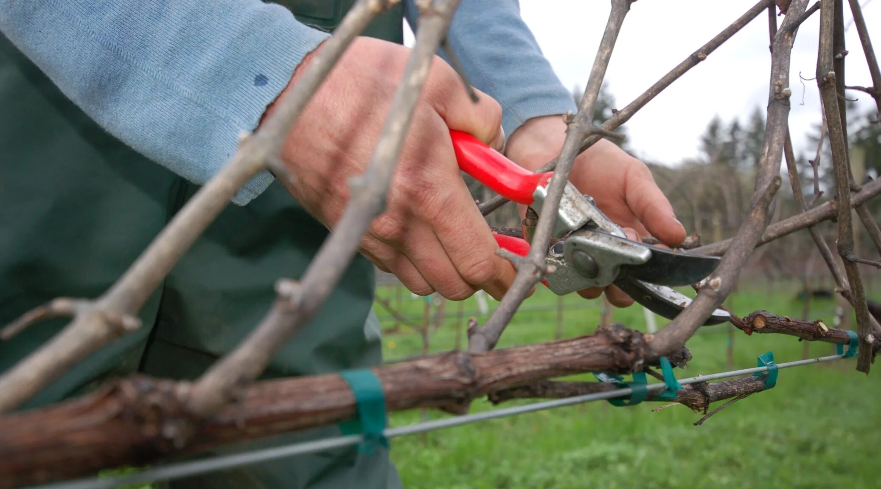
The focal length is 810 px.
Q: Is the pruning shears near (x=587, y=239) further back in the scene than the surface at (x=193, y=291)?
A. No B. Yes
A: A
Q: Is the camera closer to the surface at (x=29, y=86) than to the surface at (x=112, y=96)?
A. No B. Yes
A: A
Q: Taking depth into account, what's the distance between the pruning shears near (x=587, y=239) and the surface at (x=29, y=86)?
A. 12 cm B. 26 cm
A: B
